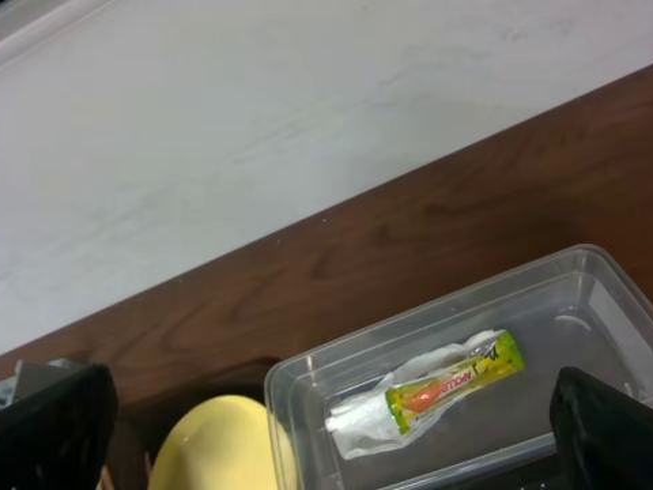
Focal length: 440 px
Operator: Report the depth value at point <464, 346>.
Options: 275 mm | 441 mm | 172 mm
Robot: 441 mm
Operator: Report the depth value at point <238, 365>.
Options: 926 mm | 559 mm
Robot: 559 mm
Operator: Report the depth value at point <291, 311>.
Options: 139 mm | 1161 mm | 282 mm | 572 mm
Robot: 572 mm
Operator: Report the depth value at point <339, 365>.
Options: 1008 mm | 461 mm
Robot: 461 mm
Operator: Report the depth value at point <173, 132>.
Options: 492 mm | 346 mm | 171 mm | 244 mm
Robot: 492 mm
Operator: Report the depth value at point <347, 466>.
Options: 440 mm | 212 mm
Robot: 440 mm
